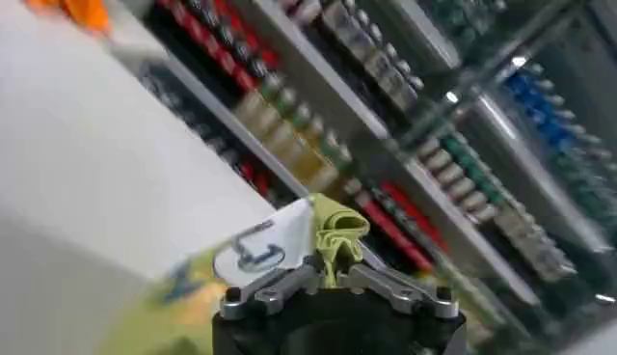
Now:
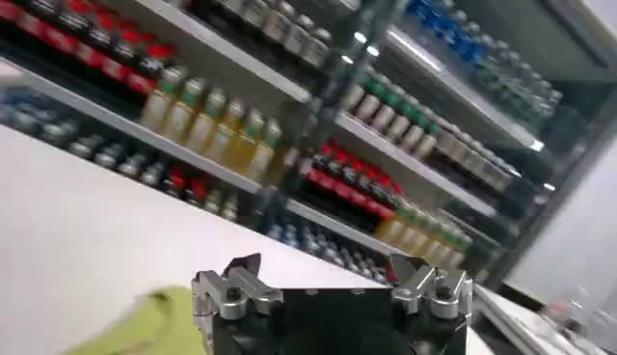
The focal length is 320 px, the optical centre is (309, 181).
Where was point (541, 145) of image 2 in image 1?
[607, 249]
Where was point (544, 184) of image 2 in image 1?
[598, 295]
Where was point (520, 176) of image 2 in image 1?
[575, 273]
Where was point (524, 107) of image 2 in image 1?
[599, 208]
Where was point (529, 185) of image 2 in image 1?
[583, 287]
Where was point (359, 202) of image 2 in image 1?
[402, 245]
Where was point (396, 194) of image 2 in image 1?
[439, 250]
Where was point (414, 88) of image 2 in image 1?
[487, 154]
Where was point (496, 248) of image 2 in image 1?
[527, 339]
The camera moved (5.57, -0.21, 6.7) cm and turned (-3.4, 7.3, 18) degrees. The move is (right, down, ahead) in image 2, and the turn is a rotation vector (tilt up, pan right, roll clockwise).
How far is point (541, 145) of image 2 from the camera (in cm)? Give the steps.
Same point in image 1: (607, 249)
Lens distortion: small
Corrected for the turn = (607, 249) rotated by (3.4, -7.3, -18) degrees = (541, 145)
Shift in x = 541 - 541 = 0 px, too small to triangulate
Depth by eye ≈ 140.6 cm
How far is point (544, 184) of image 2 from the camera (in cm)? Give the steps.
Same point in image 1: (598, 295)
Lens distortion: small
Corrected for the turn = (598, 295) rotated by (3.4, -7.3, -18) degrees = (544, 186)
Shift in y = 186 - 184 = 2 px, too small to triangulate
Depth by eye ≈ 140.2 cm
